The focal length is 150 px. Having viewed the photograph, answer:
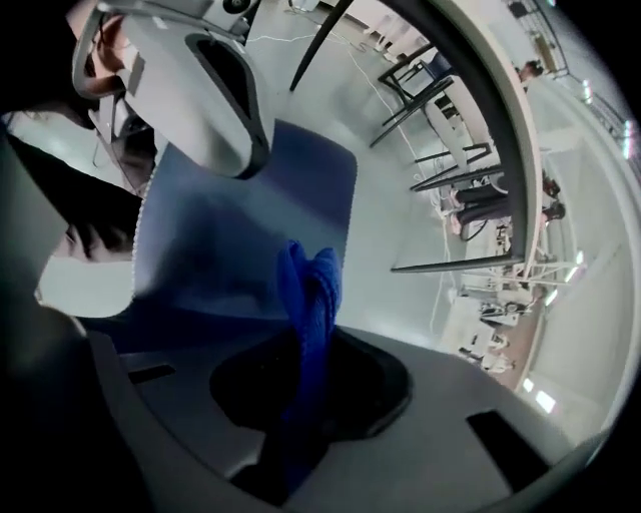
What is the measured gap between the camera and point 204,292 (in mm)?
194

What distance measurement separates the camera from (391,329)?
101.0 centimetres

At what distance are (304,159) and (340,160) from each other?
79mm

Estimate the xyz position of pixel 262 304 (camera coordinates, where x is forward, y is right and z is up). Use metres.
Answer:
(0.230, -0.090, -0.082)

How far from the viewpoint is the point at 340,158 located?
28.8 cm

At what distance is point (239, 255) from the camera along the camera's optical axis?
0.712 ft

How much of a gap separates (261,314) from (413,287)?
1.19 metres

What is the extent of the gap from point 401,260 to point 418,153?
39.19 inches

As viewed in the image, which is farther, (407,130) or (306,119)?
(407,130)

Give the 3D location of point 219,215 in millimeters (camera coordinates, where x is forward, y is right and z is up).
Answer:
(204, -150, 57)

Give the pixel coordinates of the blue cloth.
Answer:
[310, 286]

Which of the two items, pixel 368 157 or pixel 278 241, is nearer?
pixel 278 241

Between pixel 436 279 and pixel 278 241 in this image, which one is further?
pixel 436 279

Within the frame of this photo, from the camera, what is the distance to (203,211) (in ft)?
0.63

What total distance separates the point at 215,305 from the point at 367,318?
0.90 metres

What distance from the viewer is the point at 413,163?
3.393 feet

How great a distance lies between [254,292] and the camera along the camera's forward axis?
8.89 inches

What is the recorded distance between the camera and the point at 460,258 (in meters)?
1.51
